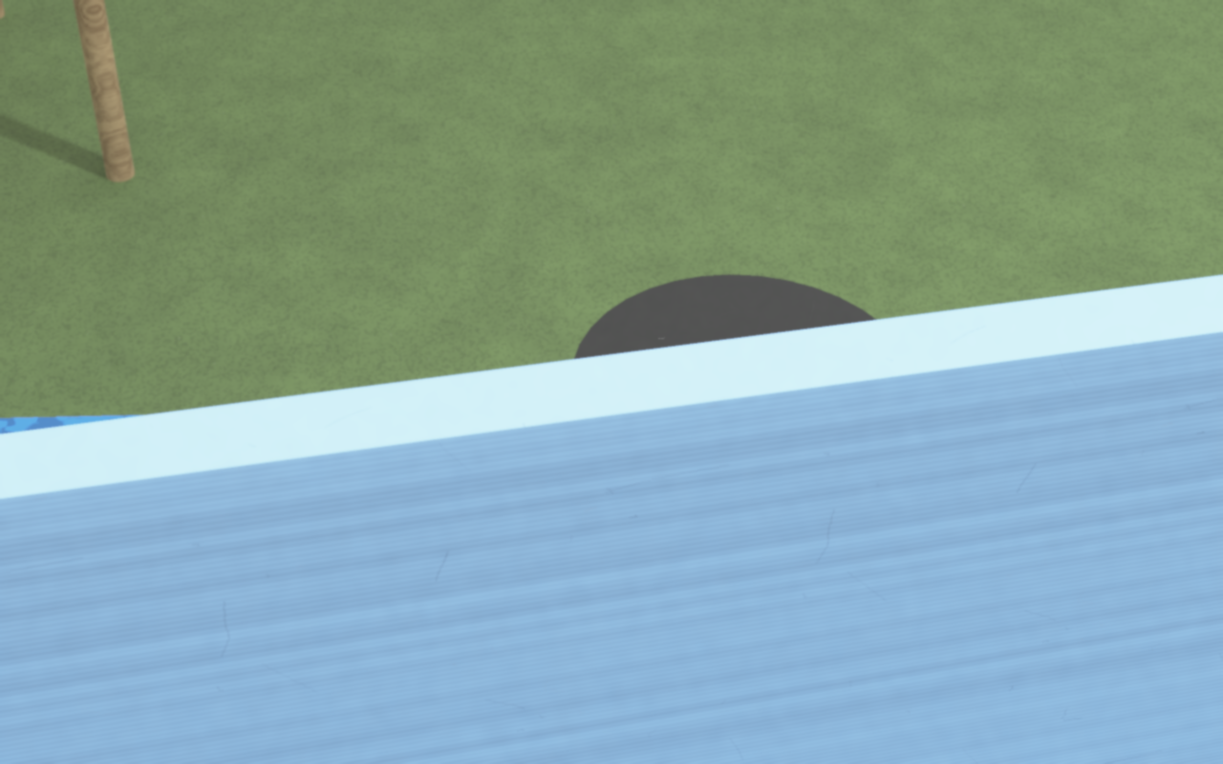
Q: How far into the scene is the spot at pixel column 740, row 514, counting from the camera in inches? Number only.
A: 6.4
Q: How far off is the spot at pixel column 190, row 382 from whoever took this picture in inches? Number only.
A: 62.0
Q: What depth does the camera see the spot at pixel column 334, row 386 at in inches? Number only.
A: 62.0
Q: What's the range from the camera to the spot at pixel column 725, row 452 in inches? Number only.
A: 6.2
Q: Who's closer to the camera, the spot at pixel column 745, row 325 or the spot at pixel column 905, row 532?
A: spot at pixel column 905, row 532
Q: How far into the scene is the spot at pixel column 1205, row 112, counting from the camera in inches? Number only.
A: 77.0
